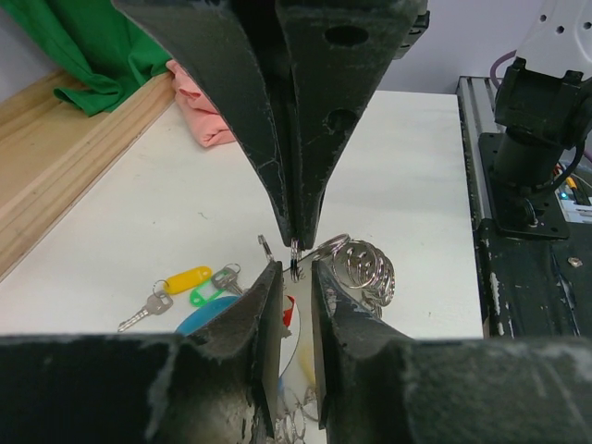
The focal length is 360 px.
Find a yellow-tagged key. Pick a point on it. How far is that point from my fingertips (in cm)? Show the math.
Where the fingertips would meet: at (295, 268), depth ≈ 14.9 cm
Yellow-tagged key: at (188, 279), depth ≈ 36.1 cm
Forward = object depth - fingertip depth = 36.1 - 14.9 = 21.2 cm
Right of the fingertips ≈ -11.1 cm
Down from the fingertips ≈ 3.9 cm
Total distance = √(forward² + right² + down²) = √(21.2² + (-11.1)² + 3.9²) = 24.2 cm
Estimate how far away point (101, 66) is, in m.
0.639
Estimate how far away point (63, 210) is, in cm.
44.4
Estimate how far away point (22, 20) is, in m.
0.561
